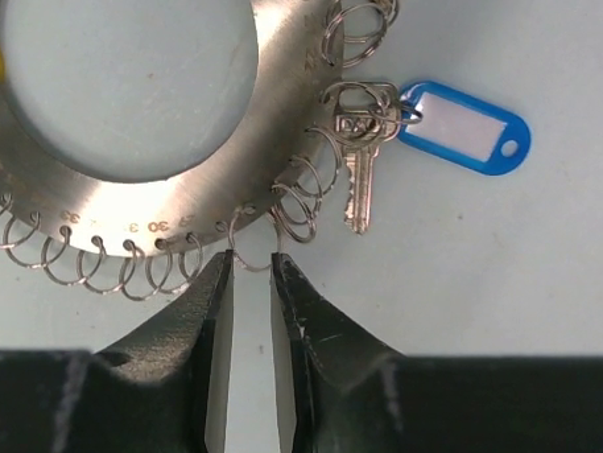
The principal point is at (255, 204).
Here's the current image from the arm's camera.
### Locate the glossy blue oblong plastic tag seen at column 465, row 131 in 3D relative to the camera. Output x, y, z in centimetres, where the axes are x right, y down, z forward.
[7.2, -2.5, 17.7]

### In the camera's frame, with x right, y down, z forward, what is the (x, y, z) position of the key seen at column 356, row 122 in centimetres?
[3.4, -2.8, 17.5]

